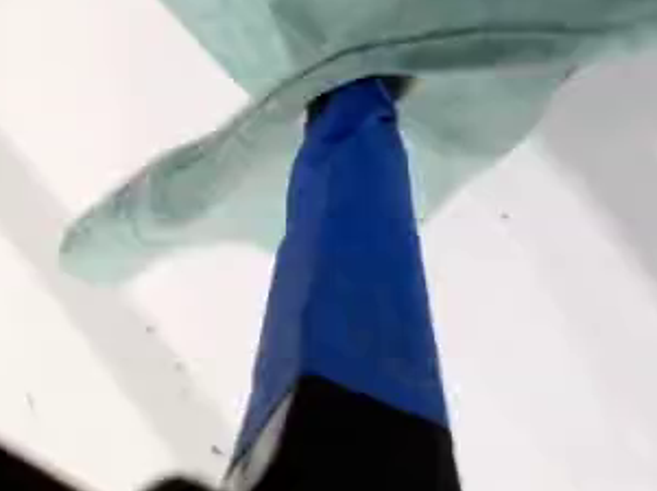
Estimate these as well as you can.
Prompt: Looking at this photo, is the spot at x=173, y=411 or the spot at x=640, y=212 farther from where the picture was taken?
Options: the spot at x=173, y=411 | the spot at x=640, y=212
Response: the spot at x=173, y=411

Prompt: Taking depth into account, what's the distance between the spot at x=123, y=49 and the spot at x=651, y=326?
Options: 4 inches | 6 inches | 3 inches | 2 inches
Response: 6 inches

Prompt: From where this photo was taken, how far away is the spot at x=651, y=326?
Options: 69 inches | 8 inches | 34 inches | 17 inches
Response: 8 inches

